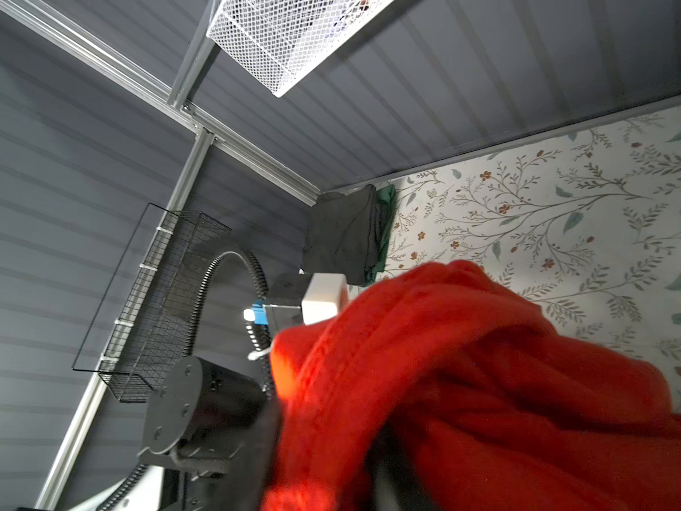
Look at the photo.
| pixel (530, 277) z distance from camera (centimeters) | 41.5 |
| camera distance pixel (397, 160) minus pixel (238, 398) (centimeters) | 48.6 |
| pixel (494, 242) distance from lens (centimeters) | 46.7 |
| nearer to lens (pixel (47, 474) / pixel (330, 66)) | pixel (330, 66) |
| pixel (439, 175) camera range (centimeters) | 59.3 |
